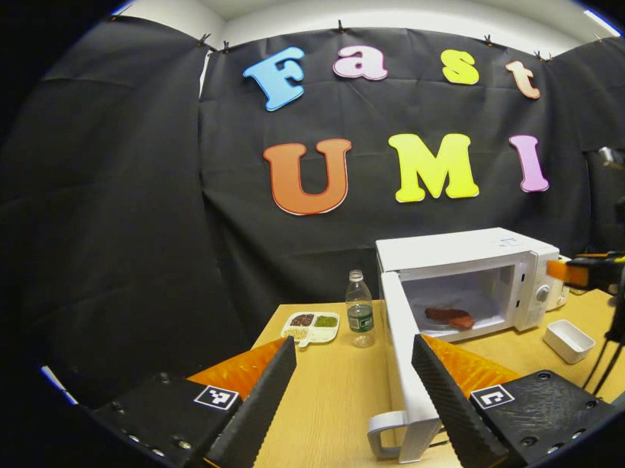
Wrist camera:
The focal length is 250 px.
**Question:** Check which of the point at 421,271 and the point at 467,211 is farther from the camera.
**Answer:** the point at 467,211

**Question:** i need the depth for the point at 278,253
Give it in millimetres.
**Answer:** 849 mm

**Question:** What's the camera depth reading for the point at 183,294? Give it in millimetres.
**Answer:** 709 mm

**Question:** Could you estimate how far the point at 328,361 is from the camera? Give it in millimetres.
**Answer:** 478 mm

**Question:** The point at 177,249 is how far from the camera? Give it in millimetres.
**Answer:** 710 mm

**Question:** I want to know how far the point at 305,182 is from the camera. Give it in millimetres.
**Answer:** 827 mm

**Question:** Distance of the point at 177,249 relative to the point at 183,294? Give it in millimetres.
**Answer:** 163 mm

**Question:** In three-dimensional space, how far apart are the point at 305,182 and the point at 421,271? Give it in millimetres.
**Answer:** 562 mm

